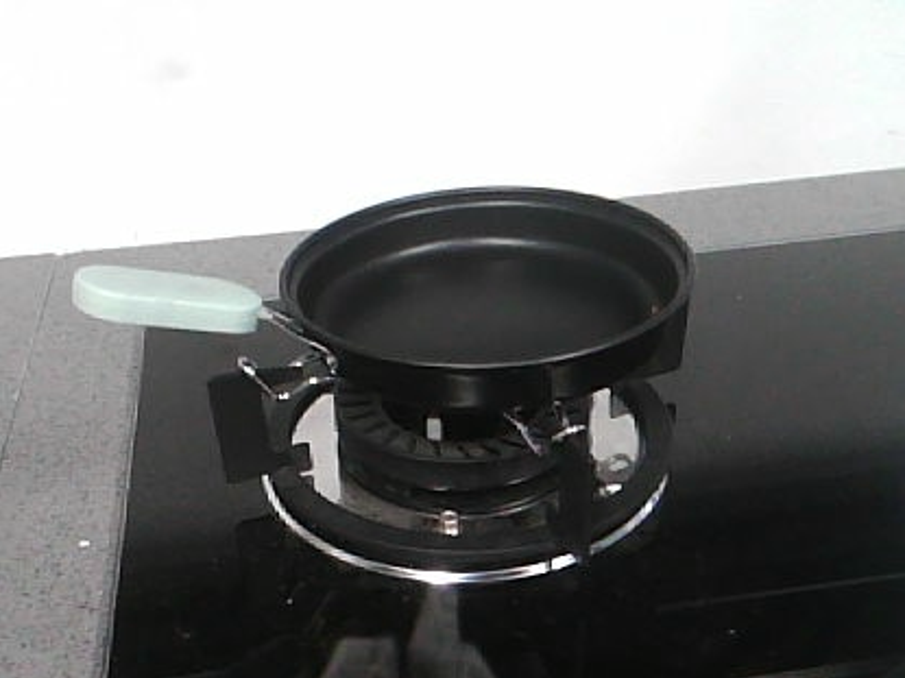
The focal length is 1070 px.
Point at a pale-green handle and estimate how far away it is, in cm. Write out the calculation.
Location: (107, 293)
Opposite edges: (72, 288), (260, 311)
Apparent size = √((260 - 72)² + (311 - 288)²) = 189 px
Actual size ≈ 6.4 cm
Depth = focal length · actual size / apparent size = 1070 · 6.4 / 189 = 36.2 cm
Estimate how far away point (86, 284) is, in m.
0.361
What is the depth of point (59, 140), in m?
0.640
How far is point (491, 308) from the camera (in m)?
0.466
